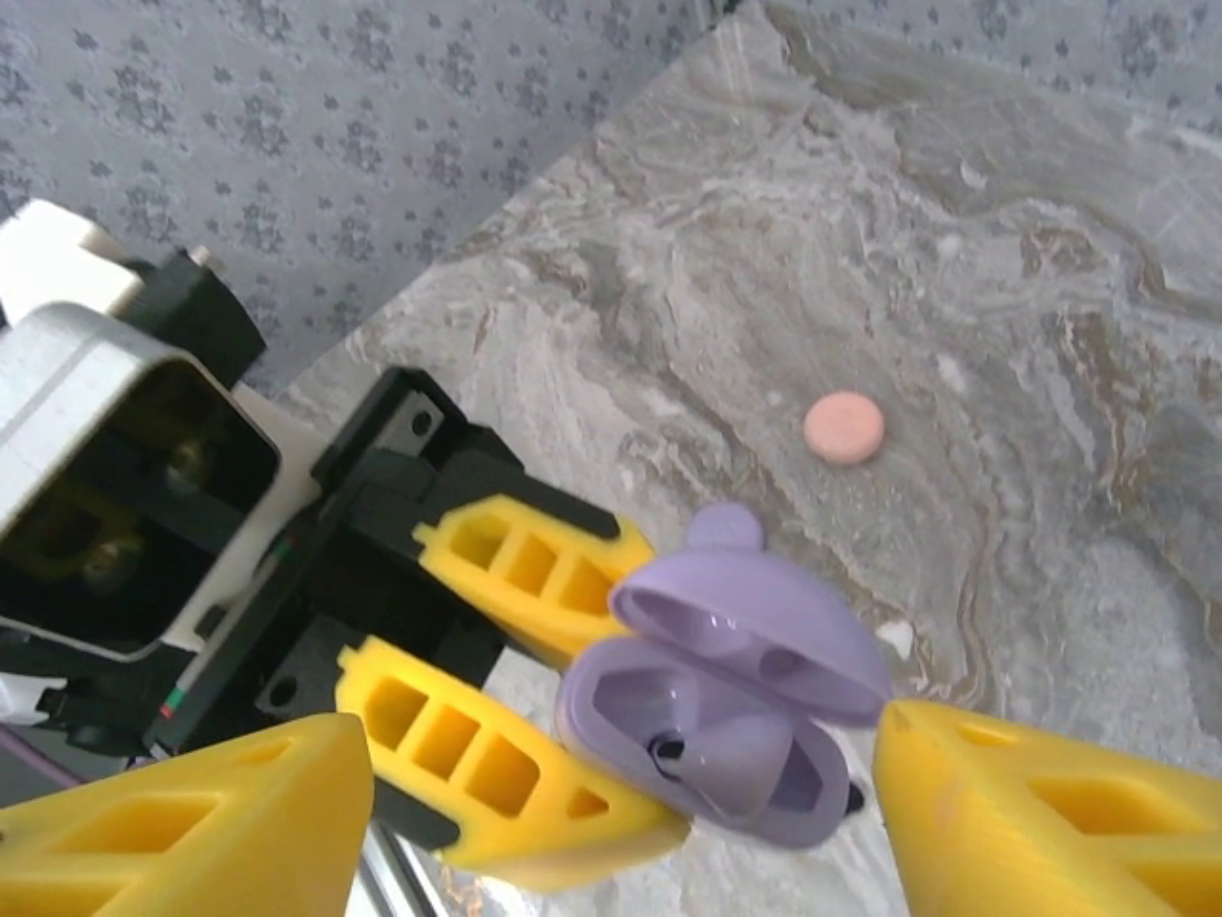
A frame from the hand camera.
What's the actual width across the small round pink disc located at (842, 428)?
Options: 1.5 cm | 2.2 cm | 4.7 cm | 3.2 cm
4.7 cm
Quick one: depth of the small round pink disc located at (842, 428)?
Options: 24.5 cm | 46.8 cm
46.8 cm
